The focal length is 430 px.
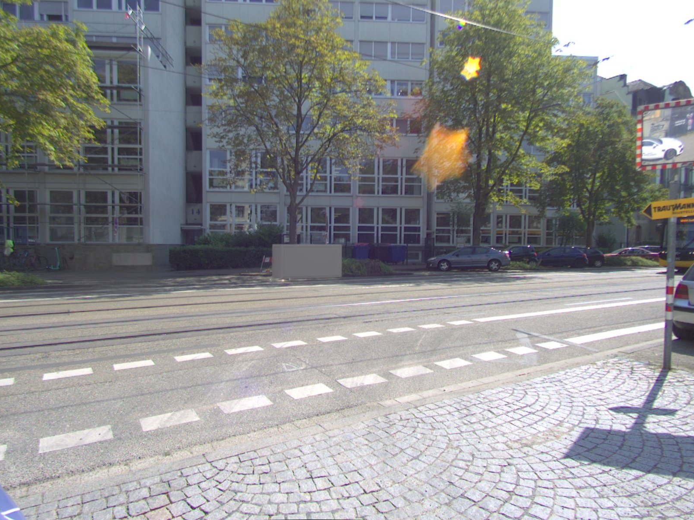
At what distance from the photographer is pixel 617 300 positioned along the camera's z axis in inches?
470

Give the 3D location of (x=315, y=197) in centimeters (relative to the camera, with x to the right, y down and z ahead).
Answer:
(-245, -461, 3273)

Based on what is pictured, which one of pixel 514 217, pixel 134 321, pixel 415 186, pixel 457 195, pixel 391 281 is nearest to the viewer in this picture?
pixel 134 321

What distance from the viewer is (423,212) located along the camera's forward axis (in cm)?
3380

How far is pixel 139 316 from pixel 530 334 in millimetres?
6805

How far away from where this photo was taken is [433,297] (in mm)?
11826

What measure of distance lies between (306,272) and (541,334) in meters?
12.1

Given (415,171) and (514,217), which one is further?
(514,217)

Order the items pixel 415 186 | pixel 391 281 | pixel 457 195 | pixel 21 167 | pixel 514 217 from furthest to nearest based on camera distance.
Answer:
pixel 514 217 → pixel 415 186 → pixel 457 195 → pixel 21 167 → pixel 391 281

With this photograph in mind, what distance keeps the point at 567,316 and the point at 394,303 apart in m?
3.55

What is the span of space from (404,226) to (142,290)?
2416 centimetres

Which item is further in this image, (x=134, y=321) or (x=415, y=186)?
(x=415, y=186)

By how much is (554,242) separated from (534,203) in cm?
1010

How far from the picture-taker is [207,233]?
30341 millimetres

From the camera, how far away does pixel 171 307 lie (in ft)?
29.4

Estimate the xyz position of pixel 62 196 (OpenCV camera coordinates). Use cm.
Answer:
(-1650, -360, 2407)

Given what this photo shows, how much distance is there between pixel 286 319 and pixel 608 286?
13470 millimetres

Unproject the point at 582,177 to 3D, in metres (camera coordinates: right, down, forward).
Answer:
(16.72, -5.74, 32.01)

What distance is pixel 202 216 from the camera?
3006 cm

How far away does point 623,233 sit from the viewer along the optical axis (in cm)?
4923

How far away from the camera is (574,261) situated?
3026 cm

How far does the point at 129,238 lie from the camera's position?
22990 millimetres

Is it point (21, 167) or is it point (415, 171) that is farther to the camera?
point (415, 171)
